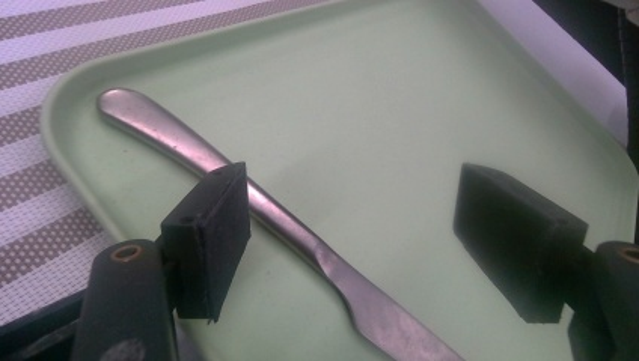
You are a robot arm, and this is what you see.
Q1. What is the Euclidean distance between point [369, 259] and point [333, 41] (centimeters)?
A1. 14.5 centimeters

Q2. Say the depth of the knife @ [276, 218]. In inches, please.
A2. 5.4 inches

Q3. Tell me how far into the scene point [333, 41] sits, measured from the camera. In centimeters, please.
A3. 21.5 centimeters

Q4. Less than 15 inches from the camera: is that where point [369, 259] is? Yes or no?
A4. yes

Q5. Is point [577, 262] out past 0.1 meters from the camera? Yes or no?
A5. no

